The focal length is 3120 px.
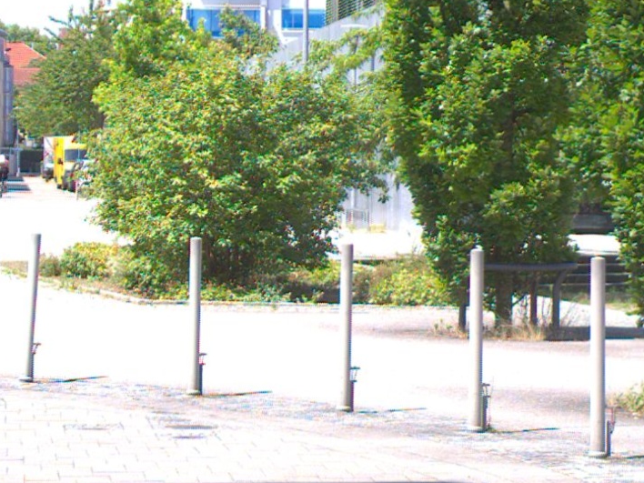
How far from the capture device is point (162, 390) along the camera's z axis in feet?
65.2

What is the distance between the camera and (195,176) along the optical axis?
108ft

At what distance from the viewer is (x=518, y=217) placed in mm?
26057

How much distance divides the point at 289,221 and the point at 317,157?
2.49ft

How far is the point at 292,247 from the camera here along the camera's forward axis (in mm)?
33338

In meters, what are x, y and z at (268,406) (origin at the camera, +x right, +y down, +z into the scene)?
(-0.32, 0.99, 18.80)

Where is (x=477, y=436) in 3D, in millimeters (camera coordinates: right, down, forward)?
(842, 1046, 16881)

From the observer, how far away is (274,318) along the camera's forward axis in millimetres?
28095

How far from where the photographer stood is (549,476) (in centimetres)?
1481

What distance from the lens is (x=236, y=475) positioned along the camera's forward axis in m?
14.8

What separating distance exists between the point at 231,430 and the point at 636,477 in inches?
131

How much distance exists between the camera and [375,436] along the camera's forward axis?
665 inches

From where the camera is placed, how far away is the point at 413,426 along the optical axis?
57.1 ft

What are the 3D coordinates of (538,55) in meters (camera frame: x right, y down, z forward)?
(1.80, -1.53, 26.00)

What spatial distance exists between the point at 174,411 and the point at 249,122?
1426 cm
